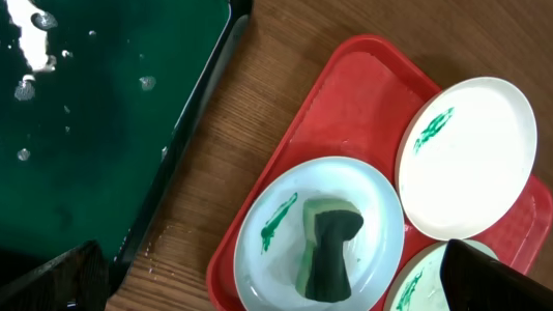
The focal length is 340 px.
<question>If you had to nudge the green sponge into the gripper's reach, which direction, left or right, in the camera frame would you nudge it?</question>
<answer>left</answer>
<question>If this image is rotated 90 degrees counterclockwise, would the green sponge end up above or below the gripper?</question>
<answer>above</answer>
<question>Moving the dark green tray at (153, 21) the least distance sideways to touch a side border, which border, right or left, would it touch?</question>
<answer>left</answer>
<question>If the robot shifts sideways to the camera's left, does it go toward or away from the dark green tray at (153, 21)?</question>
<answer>toward</answer>
